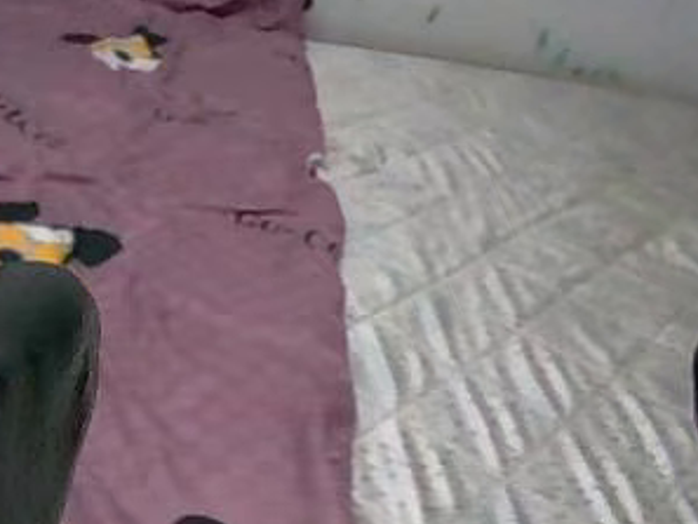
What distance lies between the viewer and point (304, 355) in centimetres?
72.1

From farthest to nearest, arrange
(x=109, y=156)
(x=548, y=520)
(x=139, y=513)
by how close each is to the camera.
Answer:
(x=109, y=156) > (x=548, y=520) > (x=139, y=513)

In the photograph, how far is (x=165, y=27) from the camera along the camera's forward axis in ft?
4.046

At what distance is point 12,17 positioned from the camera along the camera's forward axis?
1.169 metres

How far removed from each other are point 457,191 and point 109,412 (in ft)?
1.853

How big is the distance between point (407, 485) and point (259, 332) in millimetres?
166

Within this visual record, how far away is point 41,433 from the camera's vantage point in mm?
82

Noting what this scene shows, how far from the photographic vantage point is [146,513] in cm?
55.5

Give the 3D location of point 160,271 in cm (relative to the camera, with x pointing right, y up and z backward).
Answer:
(-15.5, -0.8, -78.3)

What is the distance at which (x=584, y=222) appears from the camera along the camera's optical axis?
1.085 metres

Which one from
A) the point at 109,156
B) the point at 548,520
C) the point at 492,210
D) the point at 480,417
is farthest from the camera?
the point at 492,210

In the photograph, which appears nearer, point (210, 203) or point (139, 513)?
point (139, 513)

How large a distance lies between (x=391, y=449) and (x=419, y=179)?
0.463 m

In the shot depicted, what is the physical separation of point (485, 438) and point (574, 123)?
0.756 metres

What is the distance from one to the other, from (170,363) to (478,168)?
0.584 m

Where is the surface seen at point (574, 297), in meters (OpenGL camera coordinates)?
(0.219, -0.034, -0.928)

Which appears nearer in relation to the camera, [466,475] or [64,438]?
[64,438]

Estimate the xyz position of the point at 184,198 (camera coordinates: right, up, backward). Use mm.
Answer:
(-153, 59, -890)

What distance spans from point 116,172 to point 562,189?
1.768 feet

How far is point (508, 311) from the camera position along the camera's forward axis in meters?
0.881

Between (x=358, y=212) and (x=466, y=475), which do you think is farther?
(x=358, y=212)

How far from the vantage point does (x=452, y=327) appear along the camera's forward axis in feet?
2.750

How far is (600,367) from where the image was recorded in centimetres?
83.2
